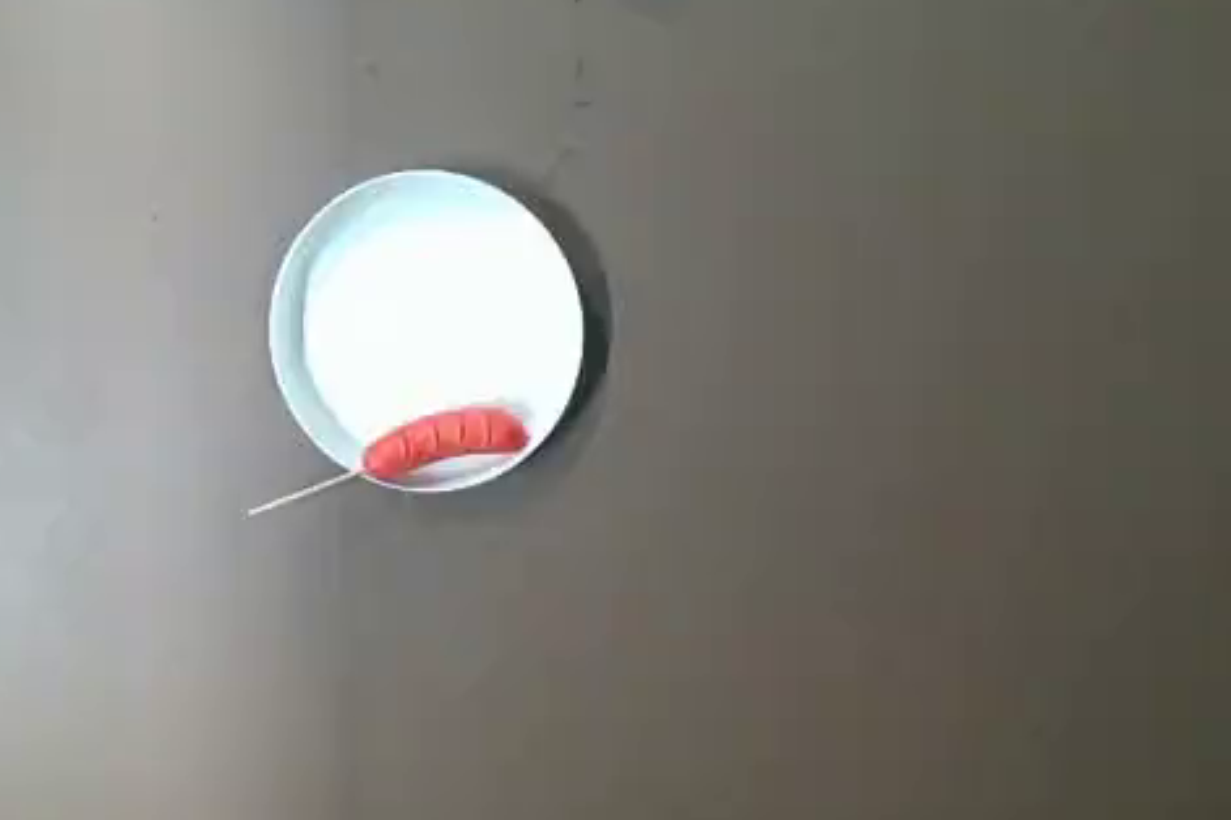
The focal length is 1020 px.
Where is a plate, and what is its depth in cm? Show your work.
Position in the image: (424, 296)
Edge pixels: (426, 171), (426, 492)
Apparent size = 492 - 171 = 321 px
Actual size ≈ 18.6 cm
Distance from the camera = focal length · actual size / apparent size = 1020 · 18.6 / 321 = 59.1 cm
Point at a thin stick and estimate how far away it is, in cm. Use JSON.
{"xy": [338, 479], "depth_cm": 63.5}
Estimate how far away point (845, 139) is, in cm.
56.6
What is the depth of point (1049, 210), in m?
0.565
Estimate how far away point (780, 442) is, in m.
0.608
